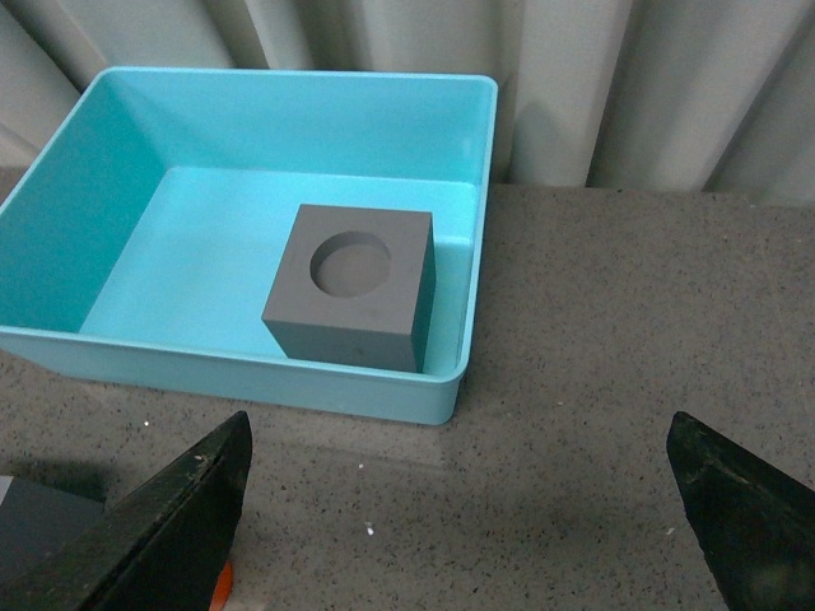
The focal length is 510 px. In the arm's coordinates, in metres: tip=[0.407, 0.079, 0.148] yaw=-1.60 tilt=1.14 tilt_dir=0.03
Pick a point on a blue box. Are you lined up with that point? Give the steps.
Blue box: pixel (145, 225)
Going straight down, the gripper lands at: (464, 584)
Gap right in the picture ≈ -0.266 m
Gap up in the picture ≈ 0.277 m
Picture right, in the arm's axes = (cos(yaw), sin(yaw)) = (cos(-1.60), sin(-1.60)) = (-0.029, -1.000)
Picture up, in the arm's axes = (-sin(yaw), cos(yaw)) = (1.000, -0.029)
Move = gap right × picture right + gap up × picture up = -0.266 × (-0.029, -1.000) + 0.277 × (1.000, -0.029) = (0.285, 0.258) m
New position = tip + move = (0.407, 0.079) + (0.285, 0.258) = (0.692, 0.337) m
Distance to move = √(0.285² + 0.258²) = 0.384 m
Lined up (within 0.02 m)? 0.384 ≥ 0.02, so no
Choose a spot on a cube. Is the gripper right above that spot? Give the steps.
Cube: pixel (349, 302)
Going straight down, the gripper lands at: (464, 584)
Gap right in the picture ≈ -0.058 m
Gap up in the picture ≈ 0.135 m
Picture right, in the arm's axes = (cos(yaw), sin(yaw)) = (cos(-1.60), sin(-1.60)) = (-0.029, -1.000)
Picture up, in the arm's axes = (-sin(yaw), cos(yaw)) = (1.000, -0.029)
Move = gap right × picture right + gap up × picture up = -0.058 × (-0.029, -1.000) + 0.135 × (1.000, -0.029) = (0.137, 0.054) m
New position = tip + move = (0.407, 0.079) + (0.137, 0.054) = (0.544, 0.133) m
Distance to move = √(0.137² + 0.054²) = 0.147 m
Lined up (within 0.02 m)? 0.147 ≥ 0.02, so no
